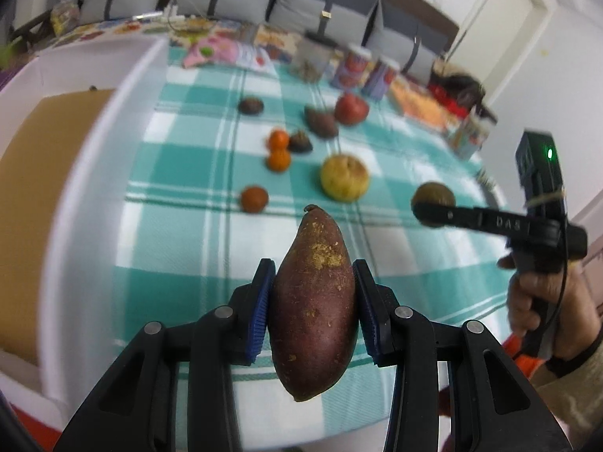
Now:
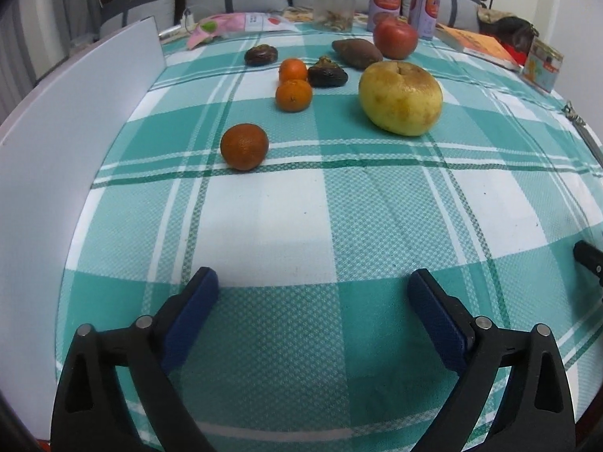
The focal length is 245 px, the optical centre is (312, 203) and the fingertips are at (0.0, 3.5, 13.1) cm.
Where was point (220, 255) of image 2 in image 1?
[247, 267]
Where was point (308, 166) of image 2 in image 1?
[288, 215]
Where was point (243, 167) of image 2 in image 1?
[253, 212]
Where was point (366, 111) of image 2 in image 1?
[322, 185]
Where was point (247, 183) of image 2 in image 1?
[255, 221]
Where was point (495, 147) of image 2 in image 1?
[398, 210]
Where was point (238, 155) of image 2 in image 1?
[254, 207]
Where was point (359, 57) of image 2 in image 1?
[323, 130]
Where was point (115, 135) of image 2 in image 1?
[135, 153]
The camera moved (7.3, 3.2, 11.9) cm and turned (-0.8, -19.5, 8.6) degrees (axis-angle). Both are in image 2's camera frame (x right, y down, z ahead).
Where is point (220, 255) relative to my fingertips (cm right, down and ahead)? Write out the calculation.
In image 1: (247, 267)
Lens distortion: small
Corrected for the turn = (247, 267) rotated by (0.8, 19.5, -8.6) degrees = (341, 264)
Parallax in x = 341 − 220 = 121 px
Pixels from centre = 341 − 312 = 29 px
Depth = (focal length × move right − pixels from centre × move ahead) / parallax = (245 × 7.3 − 29 × 11.9) / 121 = (1788.5 − 345.1) / 121 = 1443.4 / 121 = 11.9 cm
Right of the camera ≈ -4.7 cm
Down from the camera ≈ 2.7 cm
From the fingertips = (right, down, depth) − fingertips = (-4.7, 2.7, 11.9) − (0.0, 3.5, 13.1) = (-4.7, -0.8, -1.2) cm
Is that point where the fingertips would close? maybe
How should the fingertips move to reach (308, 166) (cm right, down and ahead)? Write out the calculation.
In image 1: (288, 215)
Lens distortion: small
Corrected for the turn = (288, 215) rotated by (0.8, 19.5, -8.6) degrees = (374, 209)
Parallax in x = 374 − 308 = 66 px
Pixels from centre = 374 − 312 = 62 px
Depth = (focal length × move right − pixels from centre × move ahead) / parallax = (245 × 7.3 − 62 × 11.9) / 66 = (1788.5 − 737.8) / 66 = 1050.7 / 66 = 15.9 cm
Right of the camera = (x − centre x) × depth / focal length = (308 − 312) × 15.9 / 245 = -0.3 cm
Down from the camera = (y − centre y) × depth / focal length = (166 − 203) × 15.9 / 245 = -2.4 cm
From the fingertips = (right, down, depth) − fingertips = (-0.3, -2.4, 15.9) − (0.0, 3.5, 13.1) = (-0.3, -5.9, 2.8) cm
Is that point where the fingertips would close? no
